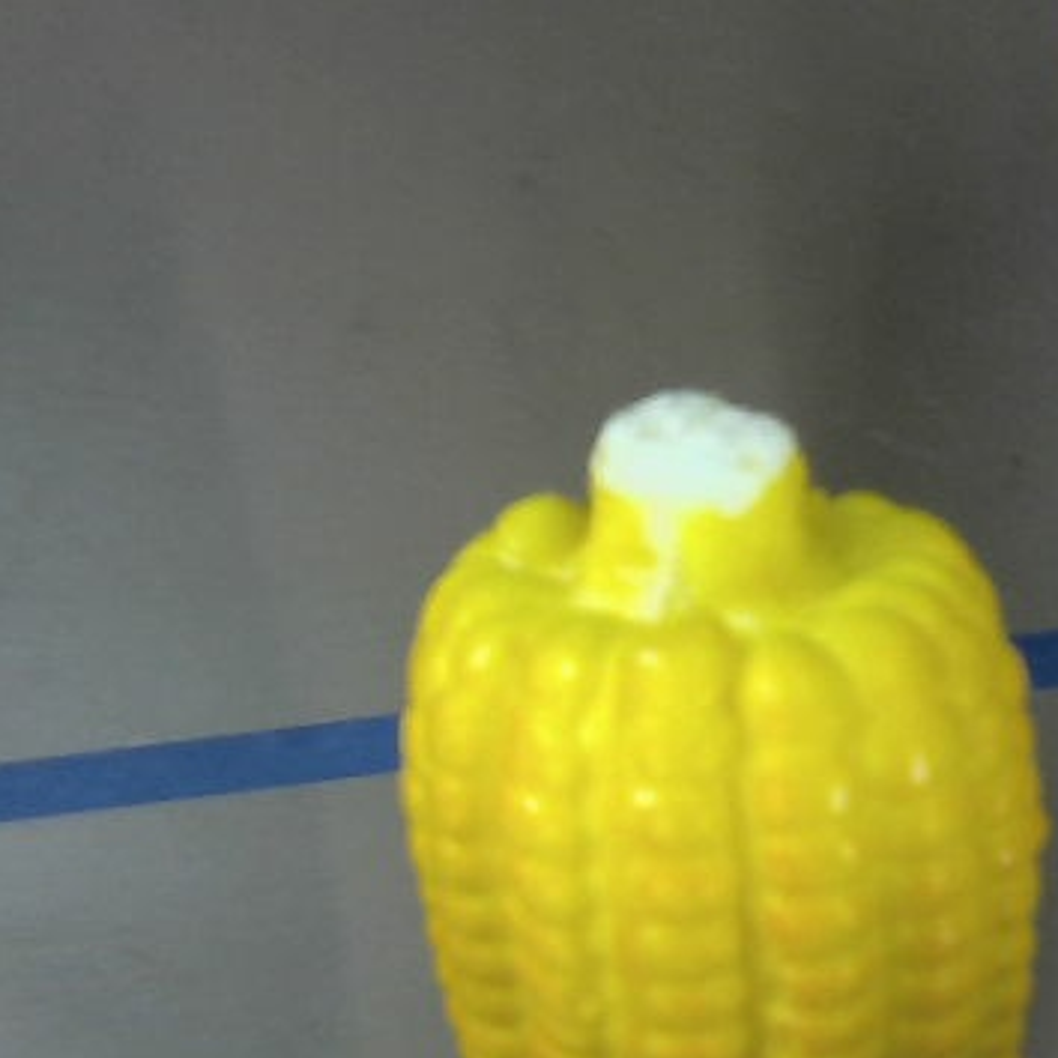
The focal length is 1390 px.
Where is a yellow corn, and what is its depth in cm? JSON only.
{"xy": [724, 796], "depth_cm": 10.3}
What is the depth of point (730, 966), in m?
0.10
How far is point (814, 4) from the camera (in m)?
0.19
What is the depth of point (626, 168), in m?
0.20
